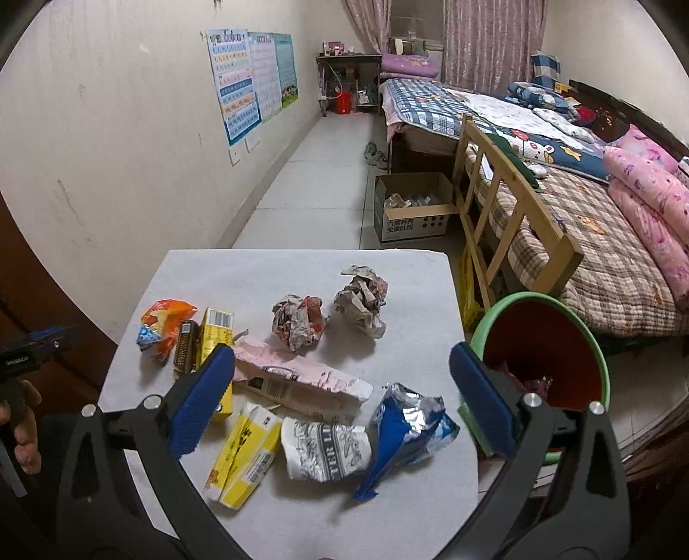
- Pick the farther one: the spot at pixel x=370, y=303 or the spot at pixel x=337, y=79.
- the spot at pixel x=337, y=79
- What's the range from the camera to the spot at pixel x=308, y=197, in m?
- roughly 1.405 m
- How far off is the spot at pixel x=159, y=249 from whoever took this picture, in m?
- roughly 0.721 m
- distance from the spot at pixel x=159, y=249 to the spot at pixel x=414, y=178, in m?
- roughly 0.992 m
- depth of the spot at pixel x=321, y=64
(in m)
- roughly 2.241 m
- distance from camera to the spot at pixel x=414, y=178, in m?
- roughly 1.020 m
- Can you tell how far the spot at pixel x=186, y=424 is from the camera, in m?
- roughly 0.064 m
